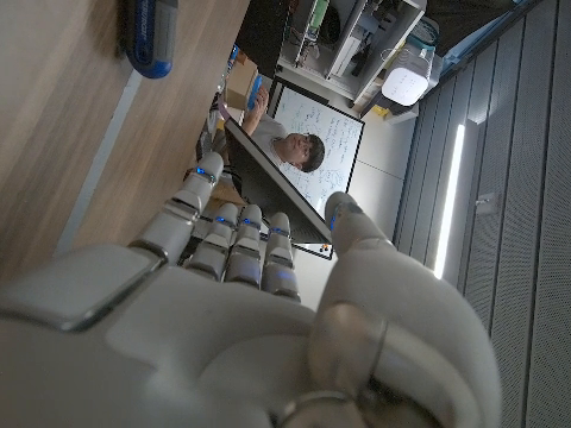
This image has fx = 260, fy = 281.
depth check: the spot at (x=108, y=81) vs the spot at (x=313, y=125), which is farther
the spot at (x=313, y=125)
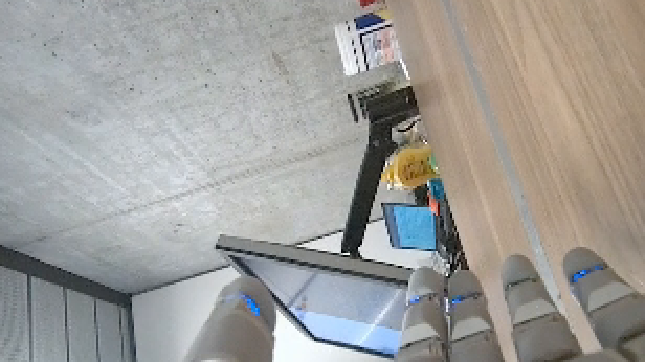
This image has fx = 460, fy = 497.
depth check: the spot at (x=576, y=9) vs the spot at (x=302, y=34), which is farther
the spot at (x=302, y=34)
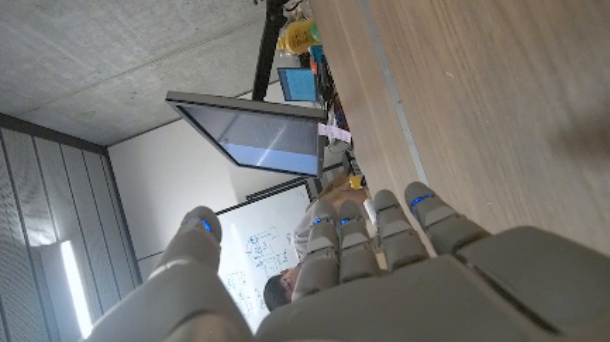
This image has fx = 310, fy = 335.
depth check: the spot at (x=51, y=217) vs the spot at (x=403, y=189), which is farther
the spot at (x=51, y=217)
